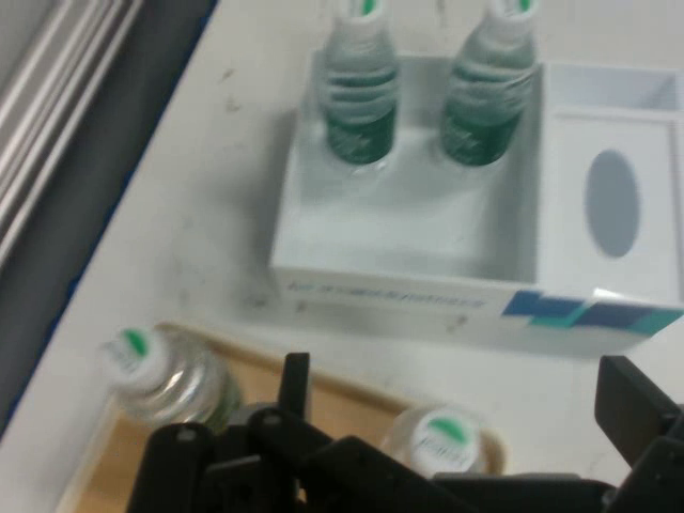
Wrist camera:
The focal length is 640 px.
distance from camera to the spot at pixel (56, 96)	26.2in
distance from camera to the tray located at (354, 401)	19.9in
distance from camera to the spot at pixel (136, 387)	12.8in
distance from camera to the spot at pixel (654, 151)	19.7in
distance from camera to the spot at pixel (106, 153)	31.1in
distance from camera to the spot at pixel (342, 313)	21.1in
